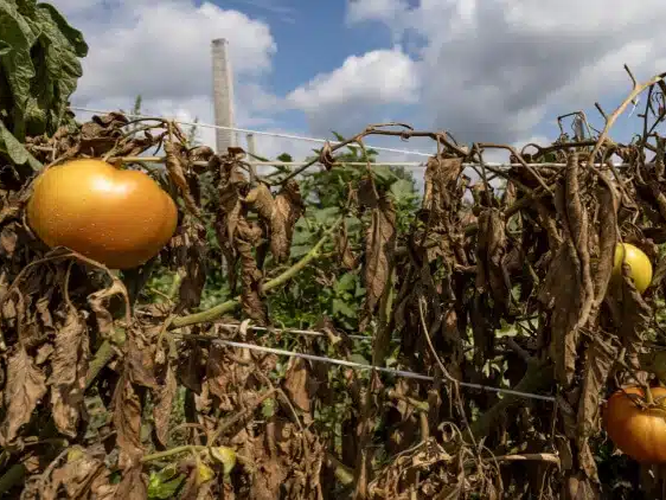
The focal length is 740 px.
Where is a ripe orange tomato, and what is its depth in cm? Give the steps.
Pixel: (102, 212)
Opposite edges: (32, 196), (174, 230)
Apparent size = √((174 - 32)² + (230 - 196)²) = 146 px
Actual size ≈ 9.6 cm
Depth = focal length × actual size / apparent size = 740 × 9.6 / 146 = 48.7 cm
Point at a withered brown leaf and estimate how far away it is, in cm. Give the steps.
Pixel: (69, 372)
Opposite edges: (65, 435), (72, 307)
Apparent size = √((72 - 65)² + (435 - 307)²) = 128 px
Actual size ≈ 8.6 cm
Depth = focal length × actual size / apparent size = 740 × 8.6 / 128 = 49.7 cm
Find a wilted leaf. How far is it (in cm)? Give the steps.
Pixel: (378, 255)
Opposite edges: (365, 321), (385, 196)
Apparent size = √((385 - 365)² + (321 - 196)²) = 127 px
Actual size ≈ 9.1 cm
Depth = focal length × actual size / apparent size = 740 × 9.1 / 127 = 53.0 cm
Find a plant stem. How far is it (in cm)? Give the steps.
Pixel: (264, 286)
Opposite edges: (173, 327), (343, 219)
Apparent size = √((343 - 173)² + (327 - 219)²) = 201 px
Actual size ≈ 16.7 cm
Depth = focal length × actual size / apparent size = 740 × 16.7 / 201 = 61.5 cm
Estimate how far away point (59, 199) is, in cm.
47.4
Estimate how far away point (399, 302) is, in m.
0.567
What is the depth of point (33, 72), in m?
0.539
